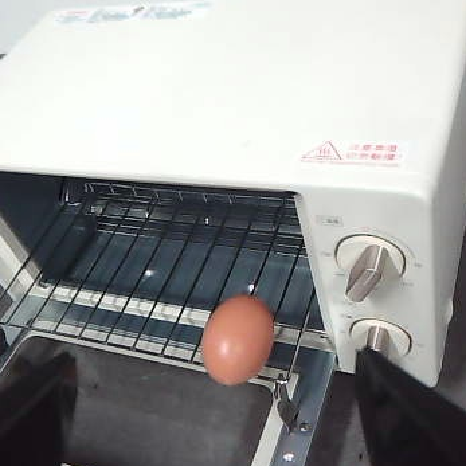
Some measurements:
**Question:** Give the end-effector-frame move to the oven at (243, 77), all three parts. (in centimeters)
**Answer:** 1.8 to the right, then 2.0 up, then 28.6 forward

